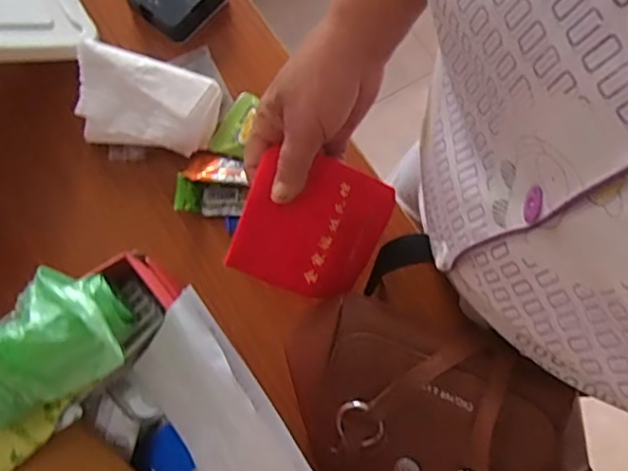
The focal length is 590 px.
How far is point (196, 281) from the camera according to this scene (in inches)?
19.27

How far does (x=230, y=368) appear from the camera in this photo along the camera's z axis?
34.9 cm

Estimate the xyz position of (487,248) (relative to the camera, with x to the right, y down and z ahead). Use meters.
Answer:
(0.088, 0.007, 0.302)

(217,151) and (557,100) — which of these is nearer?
(557,100)

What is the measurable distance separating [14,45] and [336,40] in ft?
1.003

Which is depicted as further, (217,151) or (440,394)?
(217,151)

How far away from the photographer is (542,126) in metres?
0.228

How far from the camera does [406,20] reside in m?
0.396

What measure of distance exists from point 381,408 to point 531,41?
26.1cm

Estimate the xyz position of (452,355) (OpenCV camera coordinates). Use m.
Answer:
(0.089, 0.078, 0.383)

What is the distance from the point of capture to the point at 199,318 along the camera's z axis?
36.0cm

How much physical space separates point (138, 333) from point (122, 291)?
1.41 inches

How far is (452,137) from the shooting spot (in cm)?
31.7

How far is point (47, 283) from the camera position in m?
0.375

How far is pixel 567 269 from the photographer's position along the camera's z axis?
257 millimetres

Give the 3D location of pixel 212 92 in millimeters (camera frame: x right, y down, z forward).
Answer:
(-89, -126, 522)

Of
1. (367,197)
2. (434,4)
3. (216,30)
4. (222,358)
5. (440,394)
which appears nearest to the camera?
(434,4)

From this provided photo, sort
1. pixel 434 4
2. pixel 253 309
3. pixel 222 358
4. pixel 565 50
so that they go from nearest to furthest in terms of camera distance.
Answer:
pixel 565 50 < pixel 434 4 < pixel 222 358 < pixel 253 309

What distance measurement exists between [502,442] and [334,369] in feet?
0.378

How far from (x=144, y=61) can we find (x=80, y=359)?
28.0 centimetres

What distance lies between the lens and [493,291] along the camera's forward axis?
31.7 cm

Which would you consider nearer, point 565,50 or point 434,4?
point 565,50

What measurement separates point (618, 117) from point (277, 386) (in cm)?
36.0
